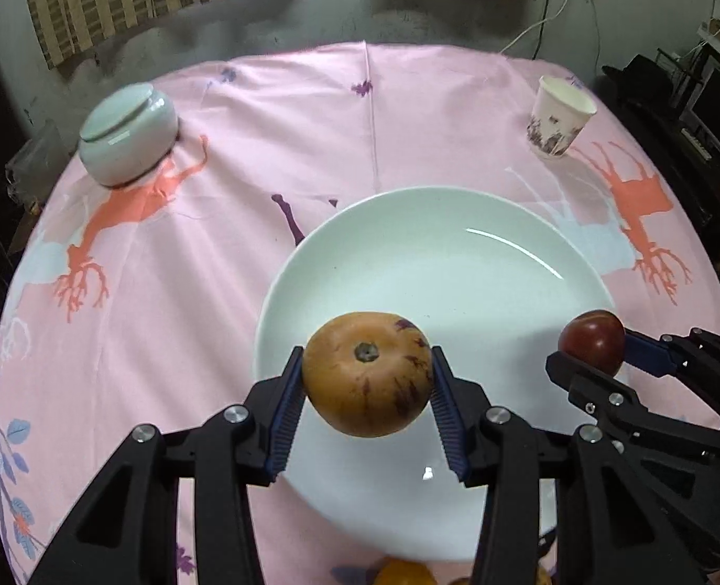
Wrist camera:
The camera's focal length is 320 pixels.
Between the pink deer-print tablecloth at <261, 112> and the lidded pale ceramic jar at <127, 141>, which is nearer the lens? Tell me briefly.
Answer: Looks like the lidded pale ceramic jar.
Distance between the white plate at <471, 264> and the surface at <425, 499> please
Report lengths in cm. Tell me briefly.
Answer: I'd say 17.0 cm.
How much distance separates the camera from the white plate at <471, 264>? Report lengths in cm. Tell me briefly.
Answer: 23.5 cm or so.
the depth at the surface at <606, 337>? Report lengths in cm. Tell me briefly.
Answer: It's 12.2 cm away.
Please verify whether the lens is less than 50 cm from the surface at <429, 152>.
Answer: yes
